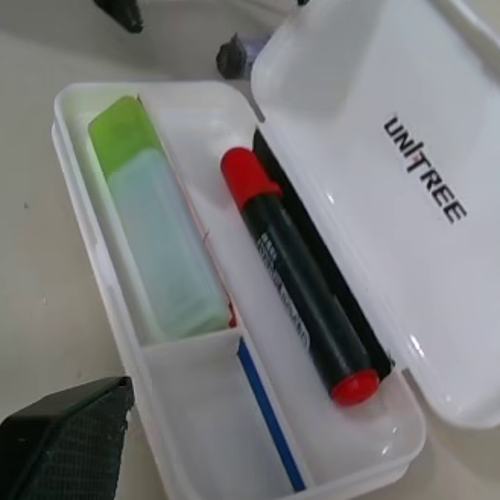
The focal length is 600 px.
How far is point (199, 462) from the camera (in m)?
0.18
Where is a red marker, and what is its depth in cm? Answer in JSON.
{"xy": [319, 319], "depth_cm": 20.7}
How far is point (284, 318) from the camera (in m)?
0.22
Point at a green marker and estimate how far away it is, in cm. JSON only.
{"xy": [184, 292], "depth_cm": 20.3}
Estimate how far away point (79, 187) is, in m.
0.22
